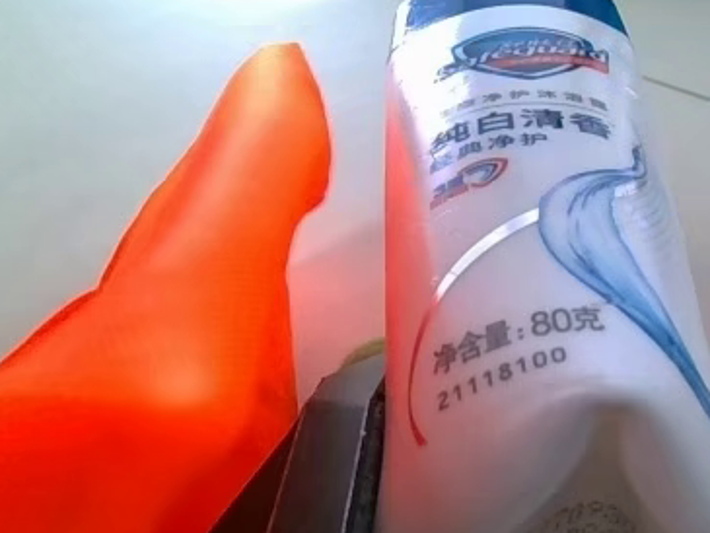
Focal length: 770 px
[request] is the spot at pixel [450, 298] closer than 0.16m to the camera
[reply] Yep
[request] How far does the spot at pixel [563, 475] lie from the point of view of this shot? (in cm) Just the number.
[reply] 5.8
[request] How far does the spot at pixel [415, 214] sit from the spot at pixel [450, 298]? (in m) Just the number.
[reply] 0.016
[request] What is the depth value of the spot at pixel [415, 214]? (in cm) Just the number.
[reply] 8.1
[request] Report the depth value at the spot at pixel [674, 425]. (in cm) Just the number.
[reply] 5.7
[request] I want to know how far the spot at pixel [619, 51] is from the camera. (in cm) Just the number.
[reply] 10.3
